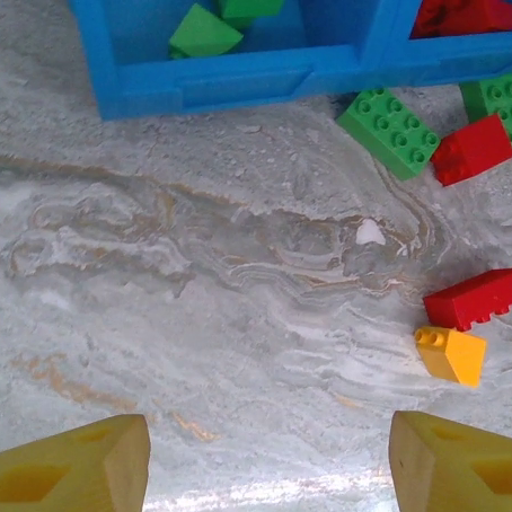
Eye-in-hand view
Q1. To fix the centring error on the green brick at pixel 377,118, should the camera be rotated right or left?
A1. Right

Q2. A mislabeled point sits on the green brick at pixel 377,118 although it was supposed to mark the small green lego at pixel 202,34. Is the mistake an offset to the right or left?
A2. Right

